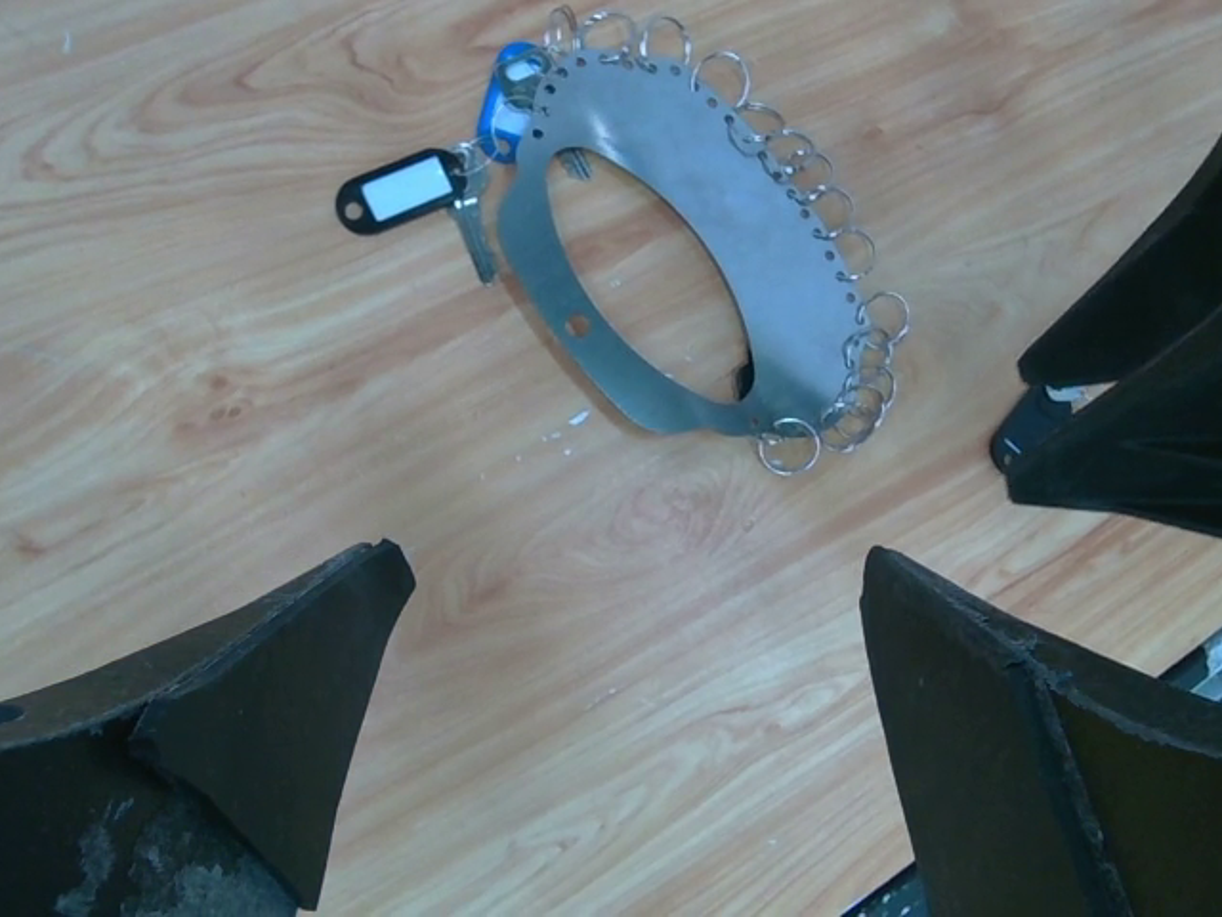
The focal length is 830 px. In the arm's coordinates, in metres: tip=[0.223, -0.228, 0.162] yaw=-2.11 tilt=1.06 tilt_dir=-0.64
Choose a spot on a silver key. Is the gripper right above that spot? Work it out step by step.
Silver key: pixel (464, 209)
Where the gripper would land: (542, 579)
Gap right in the picture ≈ -0.034 m
Gap up in the picture ≈ 0.135 m
Picture right, in the arm's axes = (cos(yaw), sin(yaw)) = (cos(-2.11), sin(-2.11)) = (-0.513, -0.858)
Picture up, in the arm's axes = (-sin(yaw), cos(yaw)) = (0.858, -0.513)
Move = gap right · picture right + gap up · picture up = -0.034 · (-0.513, -0.858) + 0.135 · (0.858, -0.513) = (0.133, -0.040) m
Target = tip + move = (0.223, -0.228) + (0.133, -0.040) = (0.356, -0.268) m
Length of the move = √(0.133² + (-0.040)²) = 0.139 m
Lined up (within 0.02 m)? 0.139 ≥ 0.02, so no
